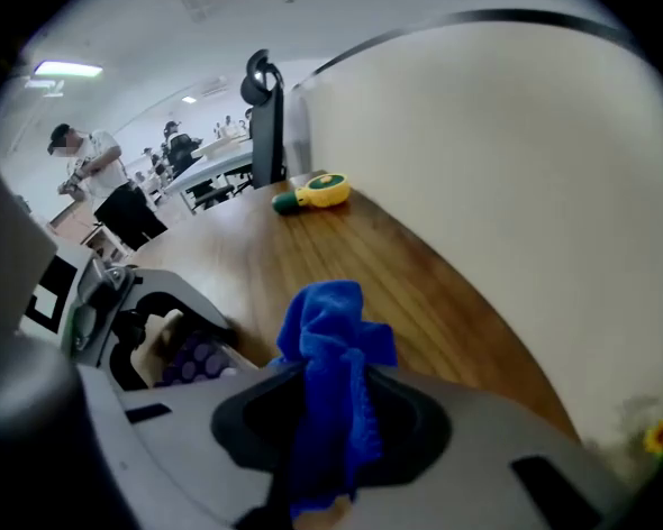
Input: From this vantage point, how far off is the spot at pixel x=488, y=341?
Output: 123 millimetres.
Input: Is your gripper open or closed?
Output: It looks closed on the blue cloth.
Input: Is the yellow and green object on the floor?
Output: No, it's on the wooden table.
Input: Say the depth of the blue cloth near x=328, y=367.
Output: 84 millimetres.
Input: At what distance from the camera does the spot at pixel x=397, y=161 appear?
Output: 220 millimetres.
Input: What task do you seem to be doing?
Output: Handling a cloth at a wooden table
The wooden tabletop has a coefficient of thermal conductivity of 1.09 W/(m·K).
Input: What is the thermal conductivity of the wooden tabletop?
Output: The wooden tabletop's thermal conductivity is 1.09 W/(m·K).
